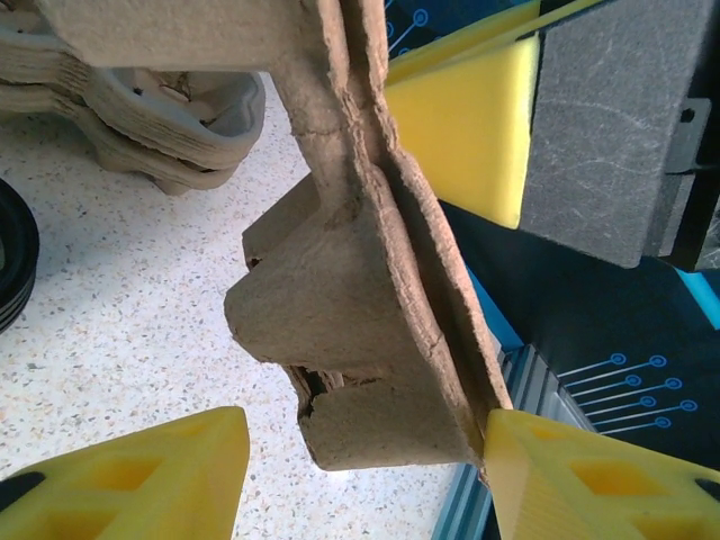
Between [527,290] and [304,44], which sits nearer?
[304,44]

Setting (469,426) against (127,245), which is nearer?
(469,426)

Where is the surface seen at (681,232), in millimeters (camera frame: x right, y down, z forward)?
(77, -9, 103)

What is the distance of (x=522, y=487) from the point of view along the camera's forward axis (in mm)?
73

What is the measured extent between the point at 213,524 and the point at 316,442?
44 millimetres

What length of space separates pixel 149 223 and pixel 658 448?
67.9cm

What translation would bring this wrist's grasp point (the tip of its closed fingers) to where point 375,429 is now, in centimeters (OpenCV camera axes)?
(0.2, 0.3, 1.0)

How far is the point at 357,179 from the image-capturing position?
7.8 centimetres

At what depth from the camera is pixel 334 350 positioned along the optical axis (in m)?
0.096

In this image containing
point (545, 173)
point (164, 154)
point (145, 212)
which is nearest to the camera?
point (545, 173)

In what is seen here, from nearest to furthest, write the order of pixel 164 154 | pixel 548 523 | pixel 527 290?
pixel 548 523 → pixel 164 154 → pixel 527 290

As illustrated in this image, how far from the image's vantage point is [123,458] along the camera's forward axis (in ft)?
0.230

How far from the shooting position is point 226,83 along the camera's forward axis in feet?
1.035

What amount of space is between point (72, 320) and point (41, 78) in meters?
0.134

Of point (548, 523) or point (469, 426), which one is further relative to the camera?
point (469, 426)

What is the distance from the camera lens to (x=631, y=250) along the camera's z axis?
0.308 ft

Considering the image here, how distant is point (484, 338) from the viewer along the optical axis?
0.085m

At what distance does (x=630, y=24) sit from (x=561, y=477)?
0.250 feet

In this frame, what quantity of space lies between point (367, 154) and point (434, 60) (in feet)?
0.185

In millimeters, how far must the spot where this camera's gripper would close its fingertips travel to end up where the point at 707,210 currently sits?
91

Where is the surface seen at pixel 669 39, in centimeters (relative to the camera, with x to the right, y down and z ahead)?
(5.5, -4.1, 7.7)

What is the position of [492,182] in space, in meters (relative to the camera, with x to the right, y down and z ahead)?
(0.026, -0.017, 0.085)

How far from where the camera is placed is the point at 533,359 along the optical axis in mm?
593

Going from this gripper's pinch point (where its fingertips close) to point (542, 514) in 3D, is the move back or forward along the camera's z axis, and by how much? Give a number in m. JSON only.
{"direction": "back", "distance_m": 0.027}

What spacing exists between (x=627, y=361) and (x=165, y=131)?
1.894ft

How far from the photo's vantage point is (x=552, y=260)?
539 millimetres

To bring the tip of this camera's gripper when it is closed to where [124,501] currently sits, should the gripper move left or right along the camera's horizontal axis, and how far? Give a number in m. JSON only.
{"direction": "left", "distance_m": 0.033}
